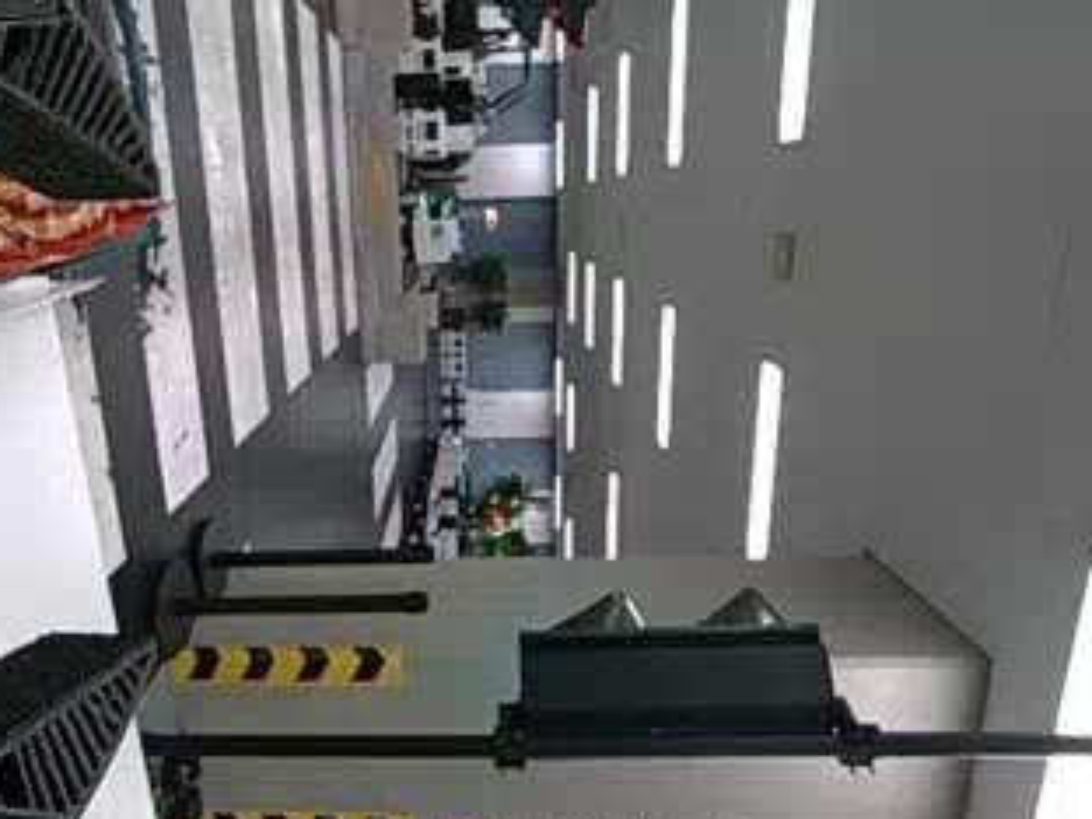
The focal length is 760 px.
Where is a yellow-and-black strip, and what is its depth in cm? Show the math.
Pixel: (278, 666)
Edge pixels: (173, 666), (400, 666)
Size in pixels = 400 - 173 = 227 px
True size ≈ 77.8 cm
Distance from the camera = focal length × true size / size in pixels = 760 × 77.8 / 227 = 260.5 cm
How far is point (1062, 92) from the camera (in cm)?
208.1
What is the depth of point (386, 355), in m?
6.89
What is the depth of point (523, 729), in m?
1.76
